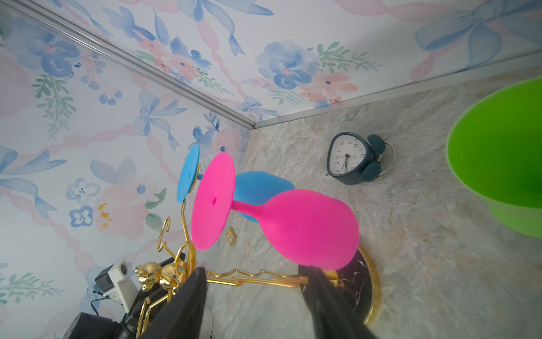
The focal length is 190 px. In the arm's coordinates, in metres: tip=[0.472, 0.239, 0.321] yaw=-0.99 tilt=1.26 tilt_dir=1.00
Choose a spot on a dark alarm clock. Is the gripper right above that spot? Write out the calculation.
Dark alarm clock: pixel (354, 166)
Where the gripper would land: (434, 292)
Offset right in the image: about -0.026 m
Offset up in the image: about 0.180 m
Image right, in the arm's axes = (cos(yaw), sin(yaw)) = (cos(-0.99), sin(-0.99)) = (0.549, -0.836)
Image up, in the arm's axes = (-sin(yaw), cos(yaw)) = (0.836, 0.549)
Move = offset right * image right + offset up * image up = -0.026 * (0.549, -0.836) + 0.180 * (0.836, 0.549) = (0.136, 0.121) m
New position = tip + move = (0.472, 0.239) + (0.136, 0.121) = (0.608, 0.360) m
Distance to move = sqrt(0.136^2 + 0.121^2) = 0.182 m
Lined up (within 0.02 m)? 0.182 >= 0.02, so no
